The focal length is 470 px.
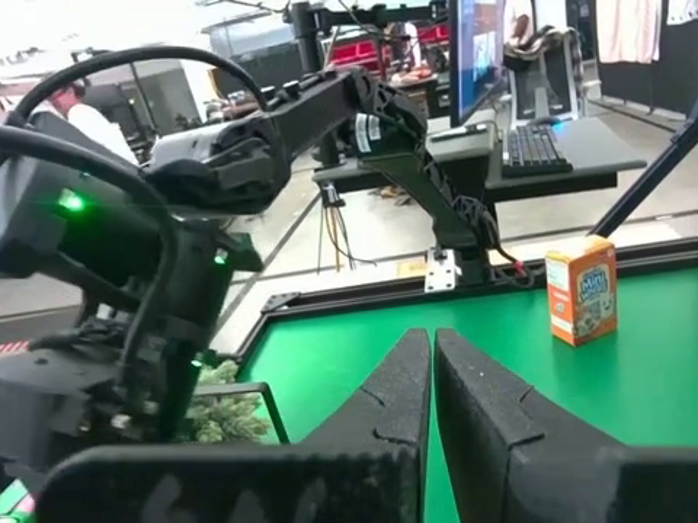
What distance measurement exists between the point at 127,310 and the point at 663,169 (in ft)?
2.281

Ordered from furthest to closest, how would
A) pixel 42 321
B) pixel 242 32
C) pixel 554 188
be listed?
1. pixel 242 32
2. pixel 42 321
3. pixel 554 188

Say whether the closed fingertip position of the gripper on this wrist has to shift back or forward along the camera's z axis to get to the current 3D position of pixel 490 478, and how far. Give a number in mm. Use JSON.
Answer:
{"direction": "back", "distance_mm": 45}

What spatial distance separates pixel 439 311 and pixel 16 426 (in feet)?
2.007

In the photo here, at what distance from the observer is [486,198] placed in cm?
111.2

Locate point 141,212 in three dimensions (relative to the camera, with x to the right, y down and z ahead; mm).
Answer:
(-102, -24, 242)

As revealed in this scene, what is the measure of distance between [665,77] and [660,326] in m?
5.333

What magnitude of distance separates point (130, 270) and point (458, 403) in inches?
8.32

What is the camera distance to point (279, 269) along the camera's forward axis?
135.26 inches

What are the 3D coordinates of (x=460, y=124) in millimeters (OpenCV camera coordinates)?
(240, -294, 994)

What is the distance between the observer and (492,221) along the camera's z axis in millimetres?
719

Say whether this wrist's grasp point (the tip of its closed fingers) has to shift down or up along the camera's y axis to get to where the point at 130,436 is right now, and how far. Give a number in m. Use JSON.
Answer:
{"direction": "down", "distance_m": 0.061}

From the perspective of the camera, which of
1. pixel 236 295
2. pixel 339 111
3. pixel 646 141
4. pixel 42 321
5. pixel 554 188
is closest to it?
pixel 339 111

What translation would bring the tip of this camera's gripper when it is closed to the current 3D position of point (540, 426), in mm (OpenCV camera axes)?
(6, 2, -48)

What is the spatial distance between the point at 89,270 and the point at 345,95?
0.257 meters

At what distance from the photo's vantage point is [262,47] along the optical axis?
524.0cm

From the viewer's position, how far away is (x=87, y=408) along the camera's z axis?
196 mm

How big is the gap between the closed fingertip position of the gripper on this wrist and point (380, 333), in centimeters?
62.4

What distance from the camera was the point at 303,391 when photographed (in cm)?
63.7

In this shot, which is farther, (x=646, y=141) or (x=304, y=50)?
(x=646, y=141)

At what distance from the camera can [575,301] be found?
0.551 metres

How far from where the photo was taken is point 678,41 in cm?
437.2

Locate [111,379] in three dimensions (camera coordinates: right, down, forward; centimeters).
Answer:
(-10.3, 5.2, 21.4)

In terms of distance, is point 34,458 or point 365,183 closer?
point 34,458

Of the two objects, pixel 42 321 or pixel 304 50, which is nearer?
pixel 304 50

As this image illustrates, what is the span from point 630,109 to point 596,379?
5655 millimetres

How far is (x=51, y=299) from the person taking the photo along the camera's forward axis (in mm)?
3950
